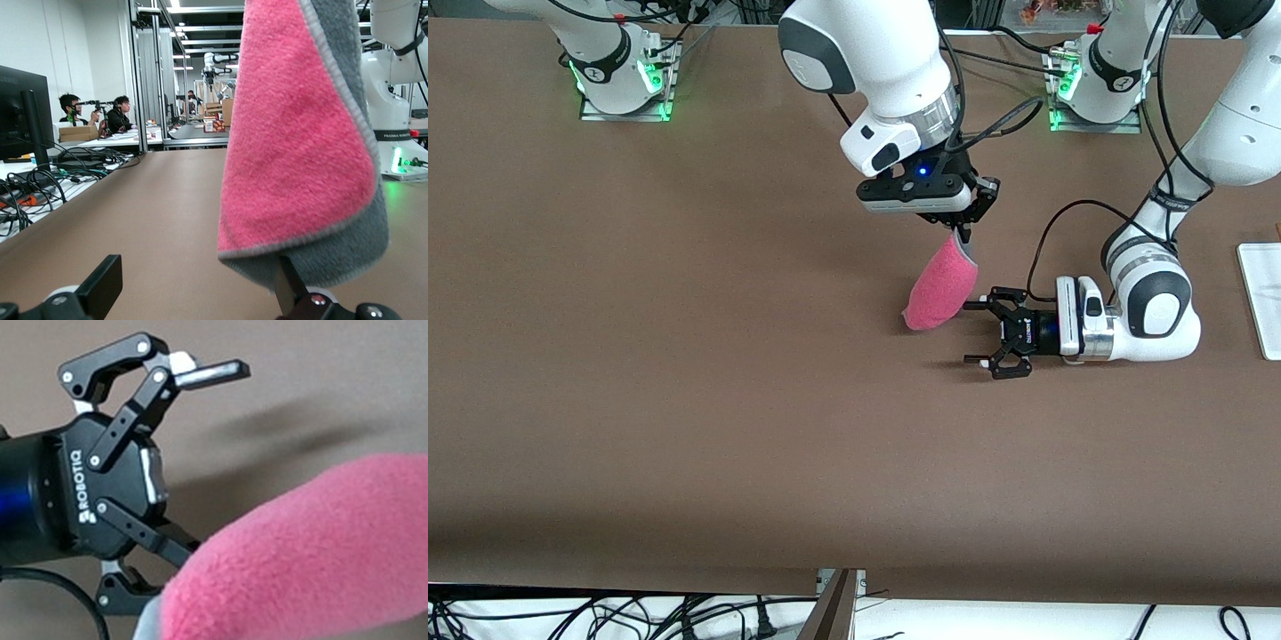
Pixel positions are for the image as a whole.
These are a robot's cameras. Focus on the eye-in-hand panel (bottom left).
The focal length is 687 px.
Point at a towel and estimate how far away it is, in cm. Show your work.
Pixel: (310, 573)
Edge pixels: (249, 512), (312, 639)
Size in the image = sqrt((312 - 249)^2 + (639 - 512)^2) = 142 px
Real size: about 3.4 cm
Distance from the camera = focal length * real size / size in the image = 687 * 3.4 / 142 = 16.4 cm
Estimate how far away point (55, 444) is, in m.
0.374
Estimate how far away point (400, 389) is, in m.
0.482
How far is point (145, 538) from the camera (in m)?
0.355
